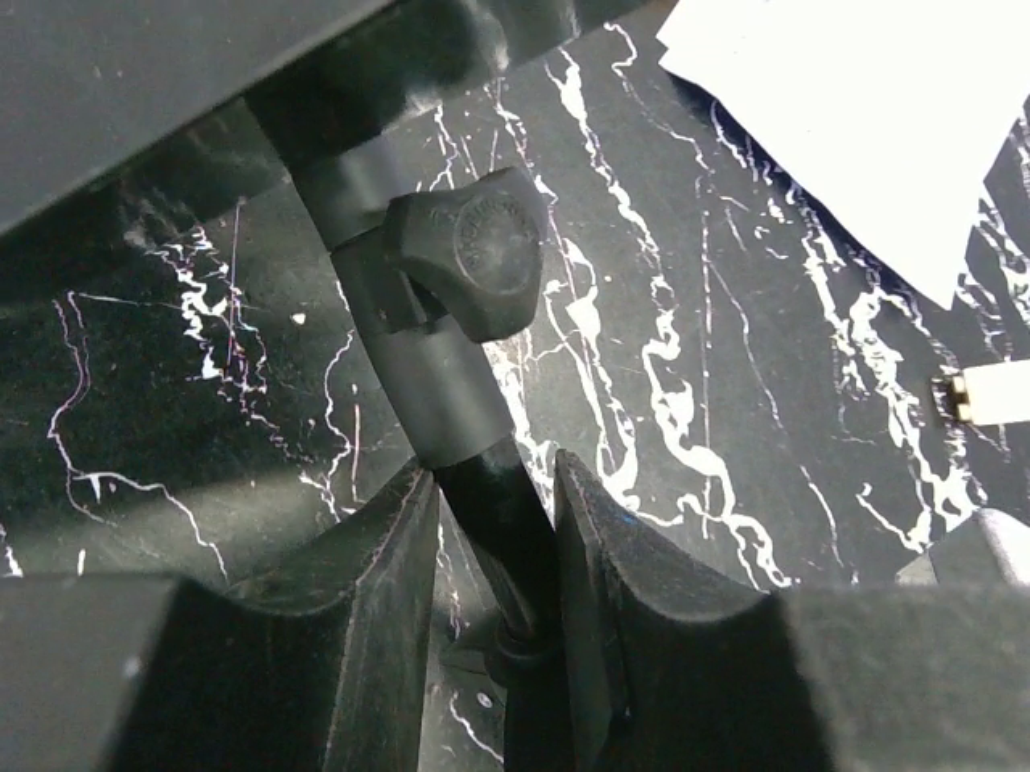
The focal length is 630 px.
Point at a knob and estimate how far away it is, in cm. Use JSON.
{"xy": [467, 242], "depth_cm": 9.7}
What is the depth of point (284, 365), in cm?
23.4
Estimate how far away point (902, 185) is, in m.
0.36
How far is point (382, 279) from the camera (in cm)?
10.8
